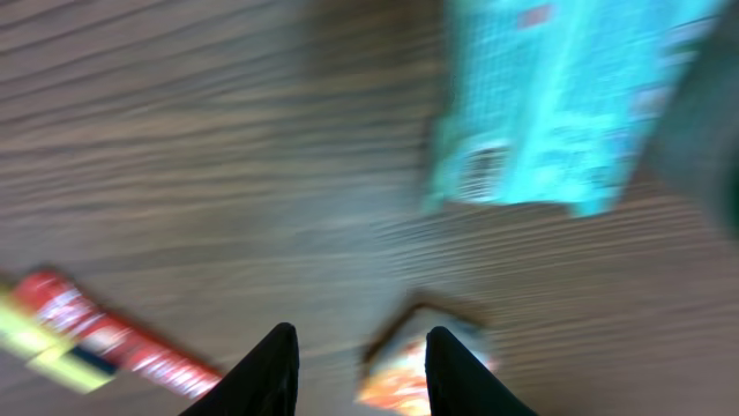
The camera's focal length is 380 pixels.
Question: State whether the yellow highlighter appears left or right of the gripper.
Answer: I'd say left.

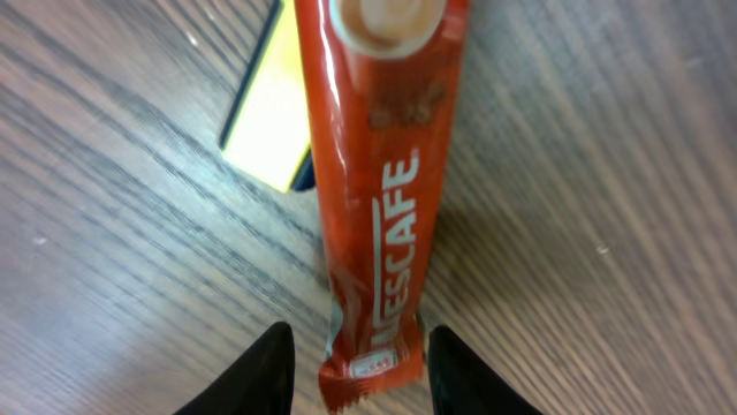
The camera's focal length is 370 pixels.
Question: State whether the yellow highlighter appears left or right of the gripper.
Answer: I'd say left.

